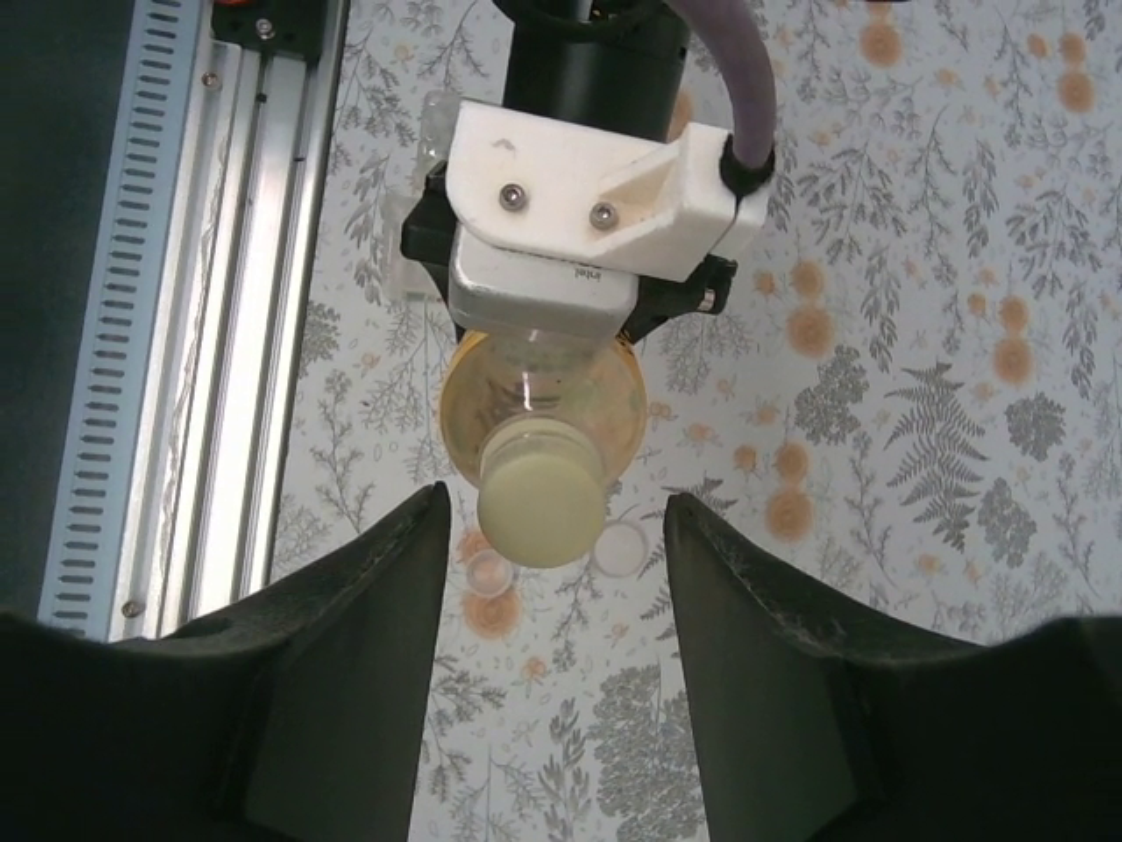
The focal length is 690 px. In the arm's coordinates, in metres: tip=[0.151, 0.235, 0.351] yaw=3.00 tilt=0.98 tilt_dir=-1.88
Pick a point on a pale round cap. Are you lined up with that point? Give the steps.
Pale round cap: pixel (544, 499)
Spot straight below the gripper: (552, 506)
Offset right in the image ≈ -0.001 m
Offset up in the image ≈ 0.002 m
Image right, in the arm's axes = (cos(yaw), sin(yaw)) = (cos(3.00), sin(3.00)) = (-0.990, 0.141)
Image up, in the arm's axes = (-sin(yaw), cos(yaw)) = (-0.141, -0.990)
Move = offset right * image right + offset up * image up = -0.001 * (-0.990, 0.141) + 0.002 * (-0.141, -0.990) = (0.001, -0.002) m
Target = tip + move = (0.151, 0.235) + (0.001, -0.002) = (0.152, 0.233) m
Length of the move = sqrt(0.001^2 + (-0.002)^2) = 0.002 m
Lined up (within 0.02 m)? 0.002 < 0.02, so yes
